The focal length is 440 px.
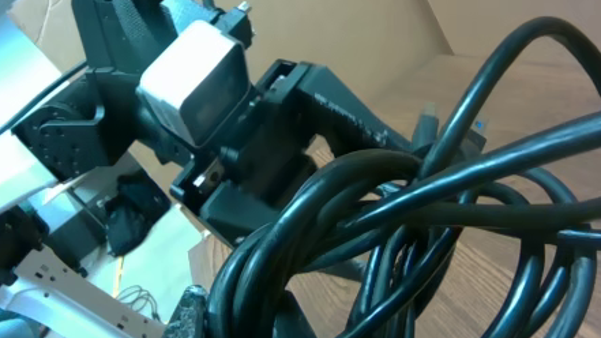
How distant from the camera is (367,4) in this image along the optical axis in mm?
1045

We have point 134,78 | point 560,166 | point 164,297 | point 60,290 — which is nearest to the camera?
point 134,78

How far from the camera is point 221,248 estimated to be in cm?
96.7

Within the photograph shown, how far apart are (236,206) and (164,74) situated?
71mm

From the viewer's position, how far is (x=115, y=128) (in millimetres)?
285

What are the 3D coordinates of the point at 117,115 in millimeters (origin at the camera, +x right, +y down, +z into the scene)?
(-122, -36, 283)

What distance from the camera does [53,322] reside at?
17.67 inches

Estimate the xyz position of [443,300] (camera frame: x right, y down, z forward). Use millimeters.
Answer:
(175, 162, 575)

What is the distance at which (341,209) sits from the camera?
0.096 m

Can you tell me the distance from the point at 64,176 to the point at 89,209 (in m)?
3.305

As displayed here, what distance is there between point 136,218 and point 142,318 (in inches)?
110.27

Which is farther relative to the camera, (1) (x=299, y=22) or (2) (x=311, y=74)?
(1) (x=299, y=22)

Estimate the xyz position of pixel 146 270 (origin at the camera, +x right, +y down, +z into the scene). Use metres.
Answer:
(-0.985, 0.647, 2.771)

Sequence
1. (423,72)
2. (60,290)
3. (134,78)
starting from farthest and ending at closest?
(423,72), (60,290), (134,78)

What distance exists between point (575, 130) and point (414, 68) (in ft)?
3.622

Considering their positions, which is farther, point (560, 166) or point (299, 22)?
point (299, 22)

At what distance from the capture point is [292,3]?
991 mm

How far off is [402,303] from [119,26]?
212 mm

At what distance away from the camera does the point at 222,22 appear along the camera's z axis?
0.619ft

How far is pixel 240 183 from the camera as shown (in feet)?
0.727

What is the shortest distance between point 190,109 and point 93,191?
3.457 metres

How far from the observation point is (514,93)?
83.2 centimetres

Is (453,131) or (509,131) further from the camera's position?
(509,131)
